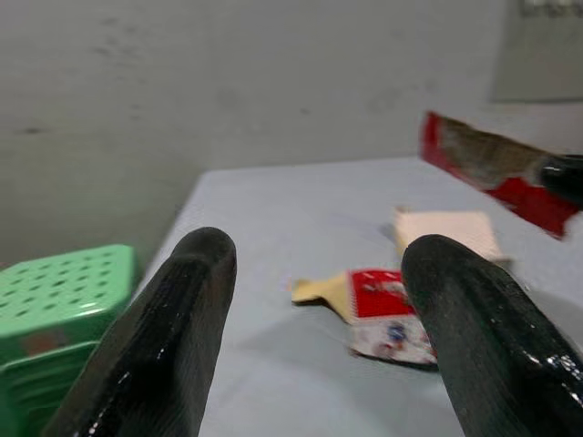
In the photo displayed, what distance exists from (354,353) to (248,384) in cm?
8.5

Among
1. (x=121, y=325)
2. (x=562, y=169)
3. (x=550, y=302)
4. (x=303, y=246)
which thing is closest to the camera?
(x=121, y=325)

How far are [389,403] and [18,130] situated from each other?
0.944 m

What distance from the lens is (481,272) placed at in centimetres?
7.4

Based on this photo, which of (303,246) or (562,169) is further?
(303,246)

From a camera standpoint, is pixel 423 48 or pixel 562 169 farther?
pixel 423 48

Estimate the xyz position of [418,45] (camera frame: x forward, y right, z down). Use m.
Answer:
(0.850, 0.286, -0.398)

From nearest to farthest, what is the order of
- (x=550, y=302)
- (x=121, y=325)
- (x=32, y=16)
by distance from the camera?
1. (x=121, y=325)
2. (x=550, y=302)
3. (x=32, y=16)

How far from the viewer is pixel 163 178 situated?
2.899 ft

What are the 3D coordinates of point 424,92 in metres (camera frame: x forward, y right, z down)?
(0.884, 0.312, -0.300)

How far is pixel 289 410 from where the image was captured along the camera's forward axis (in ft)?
0.804

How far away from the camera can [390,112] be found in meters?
0.894

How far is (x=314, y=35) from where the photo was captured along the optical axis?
0.836 meters

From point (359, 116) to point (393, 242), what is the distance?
0.510 metres

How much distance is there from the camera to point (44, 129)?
824 millimetres

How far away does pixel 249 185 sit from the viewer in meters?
0.781

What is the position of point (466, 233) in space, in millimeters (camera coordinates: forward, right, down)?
(449, 209, 20)

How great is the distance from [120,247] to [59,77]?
1.299 ft

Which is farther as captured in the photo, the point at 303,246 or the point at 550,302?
the point at 303,246

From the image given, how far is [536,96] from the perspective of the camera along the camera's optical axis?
91.3 centimetres

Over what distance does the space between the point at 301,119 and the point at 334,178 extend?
0.615ft

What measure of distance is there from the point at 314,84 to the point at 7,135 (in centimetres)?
69.9

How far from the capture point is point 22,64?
80.1 centimetres
